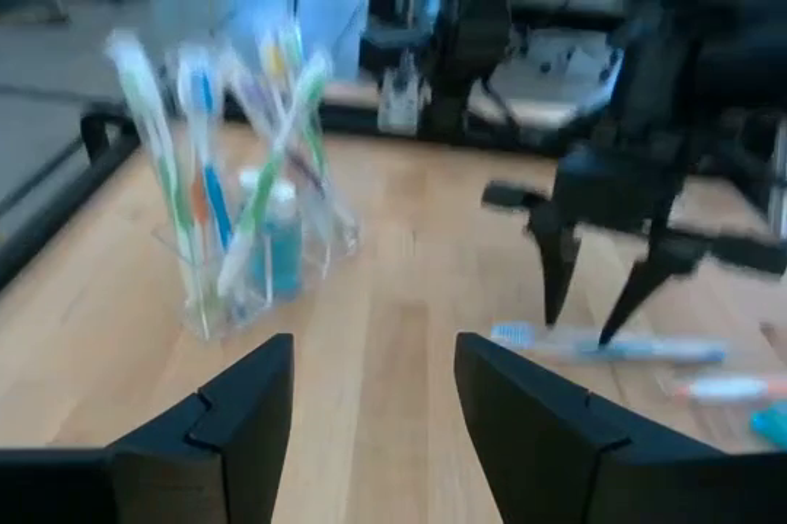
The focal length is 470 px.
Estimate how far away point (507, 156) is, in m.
0.595
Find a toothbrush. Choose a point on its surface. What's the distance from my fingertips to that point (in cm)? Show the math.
Where the fingertips would meet: at (372, 348), depth: about 11.0 cm
Toothbrush: at (316, 73), depth: about 30.6 cm
Forward = object depth - fingertip depth = 30.6 - 11.0 = 19.6 cm
Right of the fingertips: about -1.8 cm
Down from the fingertips: about -14.5 cm
Total distance = sqrt(forward^2 + right^2 + down^2) = sqrt(19.6^2 + (-1.8)^2 + (-14.5)^2) = 24.4 cm
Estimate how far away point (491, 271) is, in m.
0.433
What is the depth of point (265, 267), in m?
0.357
